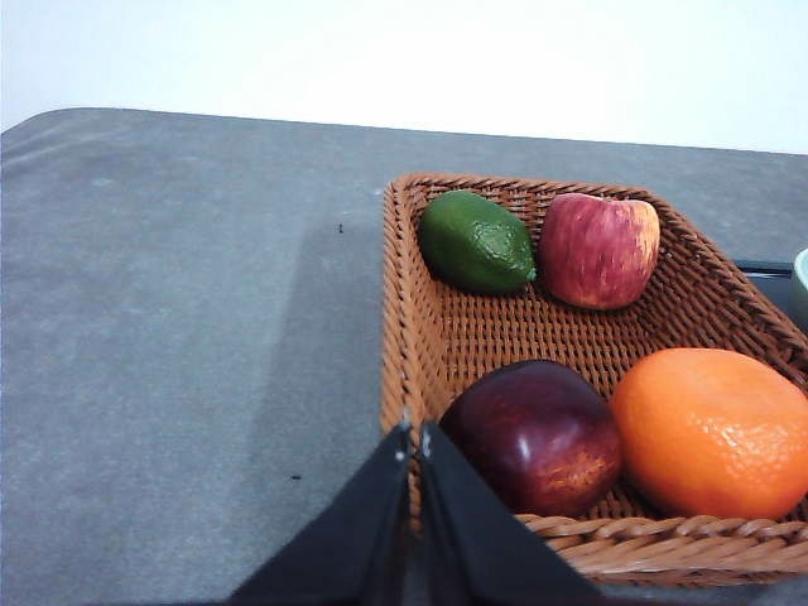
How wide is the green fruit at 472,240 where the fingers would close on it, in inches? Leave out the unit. 2.2
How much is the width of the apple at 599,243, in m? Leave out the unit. 0.068
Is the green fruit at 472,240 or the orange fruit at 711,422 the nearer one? orange fruit
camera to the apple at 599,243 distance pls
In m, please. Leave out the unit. 0.330
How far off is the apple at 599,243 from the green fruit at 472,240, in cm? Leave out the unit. 7.3
